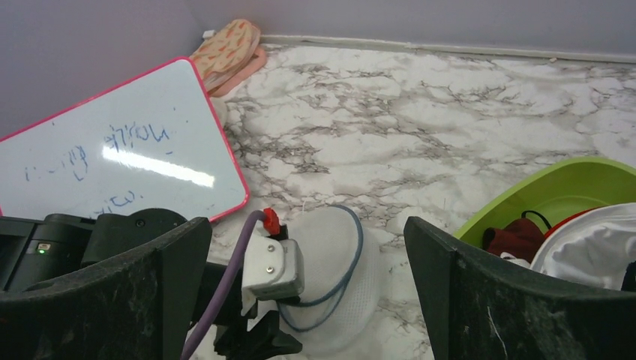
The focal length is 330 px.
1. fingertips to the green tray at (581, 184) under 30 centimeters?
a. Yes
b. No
b. No
